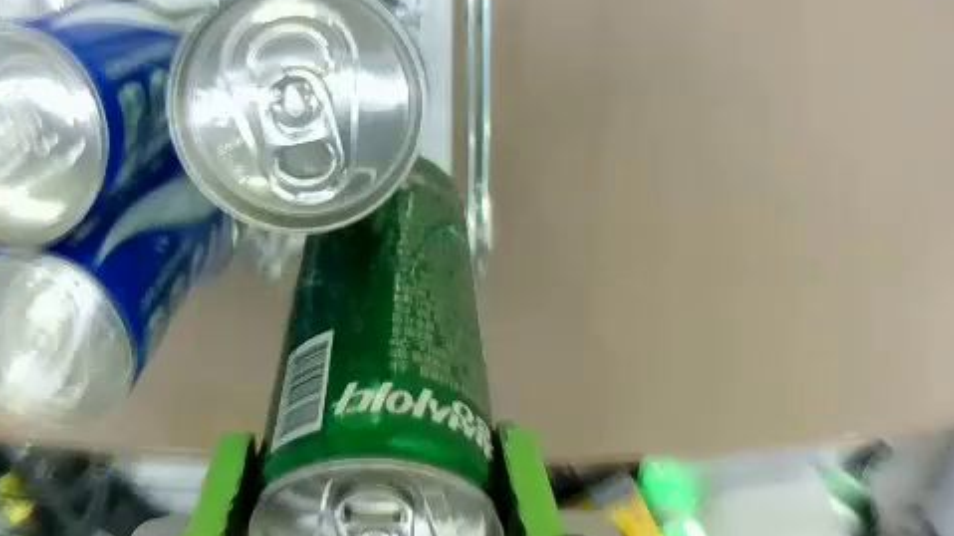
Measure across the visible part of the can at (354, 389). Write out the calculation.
Actual size ≈ 4.2 cm
Edges: (274, 397), (484, 377)
Size in the image = √((484 − 274)² + (397 − 377)²) = 211 px
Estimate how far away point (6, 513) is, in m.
0.536
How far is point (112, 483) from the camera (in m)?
0.541
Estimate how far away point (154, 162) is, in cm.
18.9
